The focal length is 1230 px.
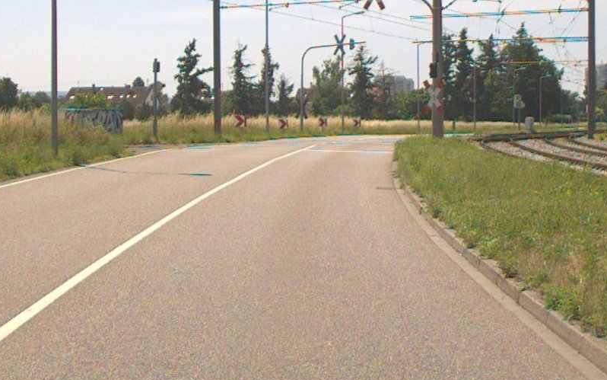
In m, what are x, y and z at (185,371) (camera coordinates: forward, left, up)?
(7.21, 0.69, -1.00)

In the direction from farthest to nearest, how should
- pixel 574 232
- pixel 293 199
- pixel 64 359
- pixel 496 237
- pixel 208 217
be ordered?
pixel 293 199
pixel 208 217
pixel 496 237
pixel 574 232
pixel 64 359

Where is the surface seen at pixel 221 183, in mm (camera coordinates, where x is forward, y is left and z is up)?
(23317, 1547, 113)

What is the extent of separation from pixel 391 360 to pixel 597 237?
412 centimetres

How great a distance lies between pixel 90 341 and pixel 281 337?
4.11 ft

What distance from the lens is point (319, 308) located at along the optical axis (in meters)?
9.49

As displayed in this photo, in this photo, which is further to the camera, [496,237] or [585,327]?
[496,237]

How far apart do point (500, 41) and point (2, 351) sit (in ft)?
232

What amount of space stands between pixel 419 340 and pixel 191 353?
1584mm

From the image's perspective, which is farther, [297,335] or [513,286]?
[513,286]

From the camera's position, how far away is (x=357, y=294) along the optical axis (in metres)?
10.2

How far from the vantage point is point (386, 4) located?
45.8 metres

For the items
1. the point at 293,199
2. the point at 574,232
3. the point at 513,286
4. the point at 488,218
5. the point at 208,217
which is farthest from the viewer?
the point at 293,199

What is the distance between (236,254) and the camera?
1268 centimetres

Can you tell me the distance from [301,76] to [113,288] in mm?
66326

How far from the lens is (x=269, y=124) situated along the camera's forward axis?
71.7 metres

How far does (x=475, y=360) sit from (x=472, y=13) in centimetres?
7055

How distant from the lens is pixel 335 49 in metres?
75.4

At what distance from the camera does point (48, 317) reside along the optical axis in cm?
895

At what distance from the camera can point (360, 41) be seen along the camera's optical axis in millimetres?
74620

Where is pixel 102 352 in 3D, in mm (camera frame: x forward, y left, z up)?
(7738, 1258, -961)

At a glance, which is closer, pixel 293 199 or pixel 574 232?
pixel 574 232

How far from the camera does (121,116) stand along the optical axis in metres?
51.3
